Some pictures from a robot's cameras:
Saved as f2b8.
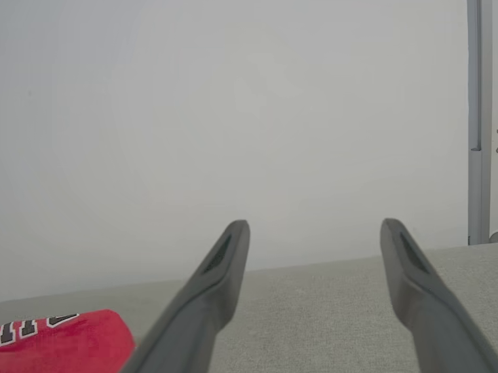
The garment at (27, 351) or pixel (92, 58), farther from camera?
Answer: pixel (92, 58)
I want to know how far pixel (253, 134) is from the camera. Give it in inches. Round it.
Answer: 23
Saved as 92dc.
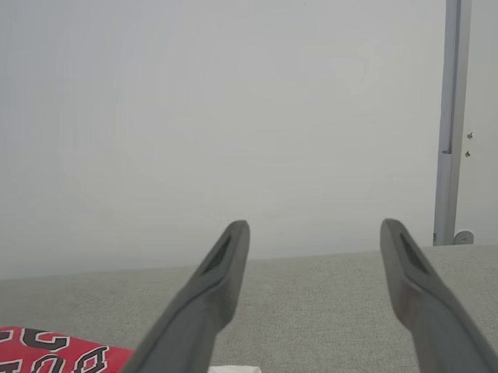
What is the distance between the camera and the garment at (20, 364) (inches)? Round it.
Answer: 12
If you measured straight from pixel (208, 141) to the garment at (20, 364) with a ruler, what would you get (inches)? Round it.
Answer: 16
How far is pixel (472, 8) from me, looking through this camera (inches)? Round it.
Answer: 19
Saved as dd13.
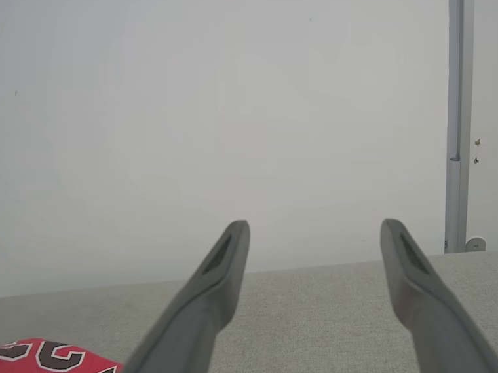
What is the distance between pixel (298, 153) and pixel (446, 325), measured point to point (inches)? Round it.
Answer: 21
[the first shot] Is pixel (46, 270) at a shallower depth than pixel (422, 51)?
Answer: no
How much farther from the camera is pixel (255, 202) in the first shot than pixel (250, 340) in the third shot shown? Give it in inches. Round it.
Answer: 10
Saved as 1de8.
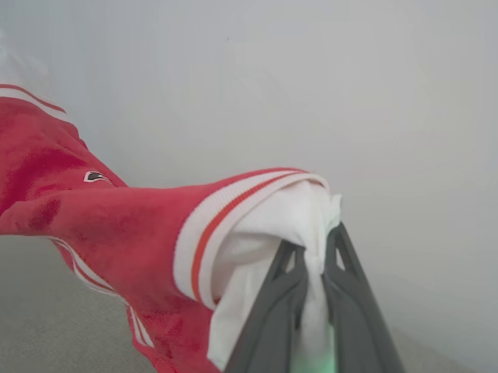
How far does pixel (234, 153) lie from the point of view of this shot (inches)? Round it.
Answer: 28
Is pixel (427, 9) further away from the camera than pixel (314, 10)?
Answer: no
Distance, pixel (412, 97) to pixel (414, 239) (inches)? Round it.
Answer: 10
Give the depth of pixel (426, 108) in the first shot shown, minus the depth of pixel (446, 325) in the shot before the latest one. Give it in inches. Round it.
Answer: 18
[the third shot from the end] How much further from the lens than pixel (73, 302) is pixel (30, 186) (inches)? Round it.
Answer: 7
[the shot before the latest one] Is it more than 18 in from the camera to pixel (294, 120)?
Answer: yes
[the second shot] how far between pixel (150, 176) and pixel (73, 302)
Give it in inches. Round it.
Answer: 10
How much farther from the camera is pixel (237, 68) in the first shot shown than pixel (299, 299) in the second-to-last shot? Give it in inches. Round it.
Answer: 5
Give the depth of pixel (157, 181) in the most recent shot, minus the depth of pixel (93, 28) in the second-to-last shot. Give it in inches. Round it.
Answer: 13
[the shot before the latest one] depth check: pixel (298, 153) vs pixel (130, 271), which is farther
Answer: pixel (130, 271)
